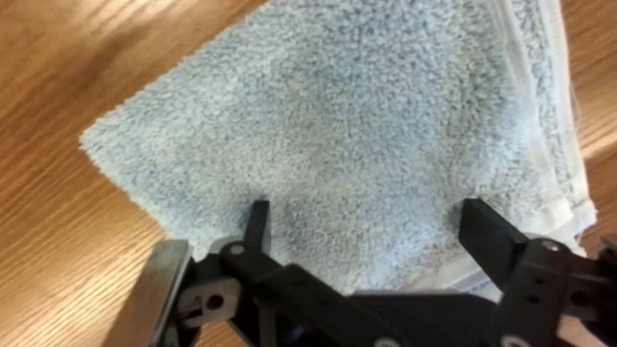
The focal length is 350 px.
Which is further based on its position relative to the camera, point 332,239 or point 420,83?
point 332,239

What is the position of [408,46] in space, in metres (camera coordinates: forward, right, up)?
(0.138, 0.038, 0.050)

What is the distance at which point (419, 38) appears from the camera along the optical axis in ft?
0.45

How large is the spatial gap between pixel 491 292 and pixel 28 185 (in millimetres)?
240

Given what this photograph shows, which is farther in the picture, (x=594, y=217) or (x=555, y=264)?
(x=594, y=217)

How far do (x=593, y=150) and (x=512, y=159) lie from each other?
0.141 feet

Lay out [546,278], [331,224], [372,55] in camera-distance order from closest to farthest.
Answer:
[546,278] < [372,55] < [331,224]

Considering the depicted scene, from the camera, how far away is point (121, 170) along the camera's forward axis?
15.8 centimetres

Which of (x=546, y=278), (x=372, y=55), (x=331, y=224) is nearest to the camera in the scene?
(x=546, y=278)

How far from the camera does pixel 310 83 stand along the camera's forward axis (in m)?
0.14

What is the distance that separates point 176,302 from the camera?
9.4cm

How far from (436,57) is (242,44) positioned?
7.7 cm

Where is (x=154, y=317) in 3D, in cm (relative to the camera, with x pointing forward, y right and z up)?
(8.4, -3.7, -3.4)

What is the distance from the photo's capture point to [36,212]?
18.0cm

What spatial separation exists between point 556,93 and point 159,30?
0.17 metres

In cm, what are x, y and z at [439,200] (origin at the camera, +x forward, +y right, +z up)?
(16.8, 6.1, -1.2)

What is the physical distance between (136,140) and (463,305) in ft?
0.46

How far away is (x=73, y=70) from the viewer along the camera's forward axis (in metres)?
0.15

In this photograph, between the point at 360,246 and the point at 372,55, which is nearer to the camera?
the point at 372,55

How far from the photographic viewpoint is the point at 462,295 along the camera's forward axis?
0.315 ft

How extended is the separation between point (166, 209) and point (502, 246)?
14.2cm

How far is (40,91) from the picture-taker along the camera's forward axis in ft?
0.51

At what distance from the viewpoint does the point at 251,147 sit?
0.507ft
